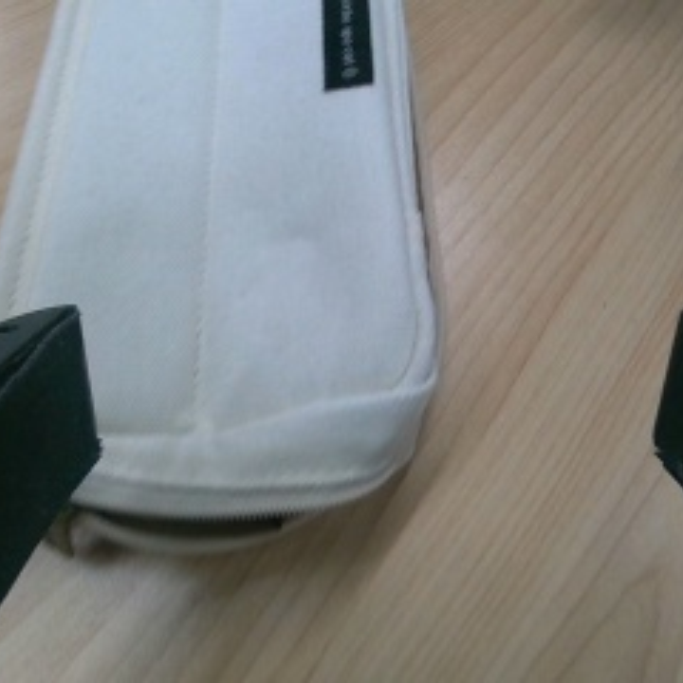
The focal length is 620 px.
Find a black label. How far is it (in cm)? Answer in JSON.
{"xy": [354, 46], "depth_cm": 16.6}
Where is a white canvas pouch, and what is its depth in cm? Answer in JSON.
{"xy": [217, 214], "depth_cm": 14.8}
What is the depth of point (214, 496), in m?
0.120
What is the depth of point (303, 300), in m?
0.135
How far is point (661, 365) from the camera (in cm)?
18.4
